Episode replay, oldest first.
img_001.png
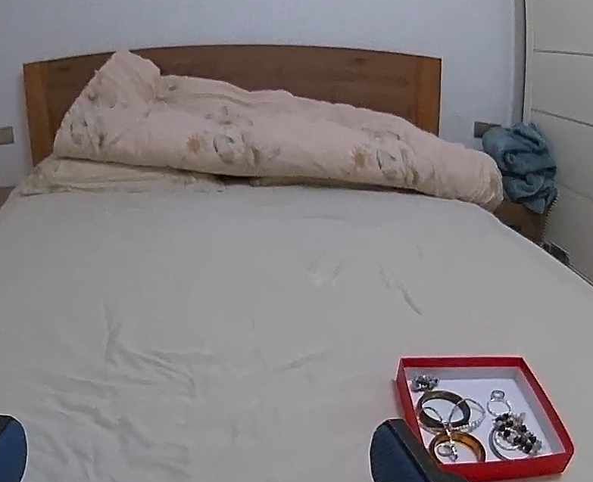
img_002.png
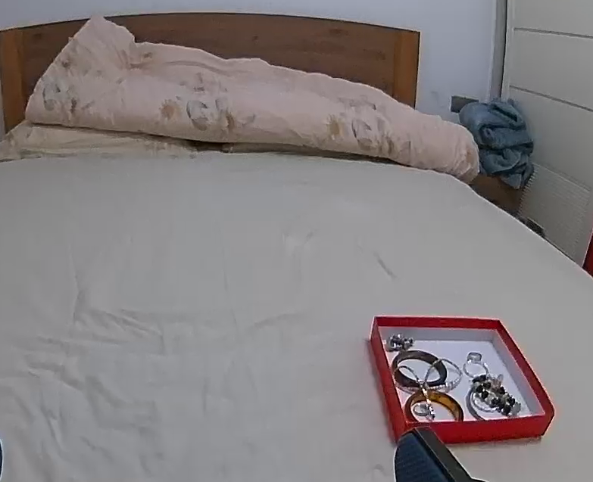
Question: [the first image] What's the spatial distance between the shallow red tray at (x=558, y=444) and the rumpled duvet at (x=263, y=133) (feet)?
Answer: approx. 4.4 ft

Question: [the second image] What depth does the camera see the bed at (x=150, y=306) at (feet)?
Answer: approx. 2.2 ft

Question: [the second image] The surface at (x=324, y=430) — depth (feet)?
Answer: approx. 1.6 ft

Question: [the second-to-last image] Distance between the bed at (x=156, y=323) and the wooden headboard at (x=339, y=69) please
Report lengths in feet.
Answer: approx. 5.0 ft

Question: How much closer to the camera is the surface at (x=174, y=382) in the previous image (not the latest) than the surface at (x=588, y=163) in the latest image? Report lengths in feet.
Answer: 3.2 ft

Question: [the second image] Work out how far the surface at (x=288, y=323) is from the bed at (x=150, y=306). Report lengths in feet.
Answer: approx. 0.7 ft

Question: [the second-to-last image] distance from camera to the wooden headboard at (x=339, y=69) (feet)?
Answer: approx. 6.2 ft

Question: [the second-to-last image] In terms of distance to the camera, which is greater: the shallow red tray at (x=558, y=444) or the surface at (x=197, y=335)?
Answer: the surface at (x=197, y=335)

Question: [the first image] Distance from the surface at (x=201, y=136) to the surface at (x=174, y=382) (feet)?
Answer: approx. 3.6 ft

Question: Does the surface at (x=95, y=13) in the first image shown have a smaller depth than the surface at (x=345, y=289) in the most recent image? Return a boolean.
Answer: false

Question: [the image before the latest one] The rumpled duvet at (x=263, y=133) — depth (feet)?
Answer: approx. 5.2 ft

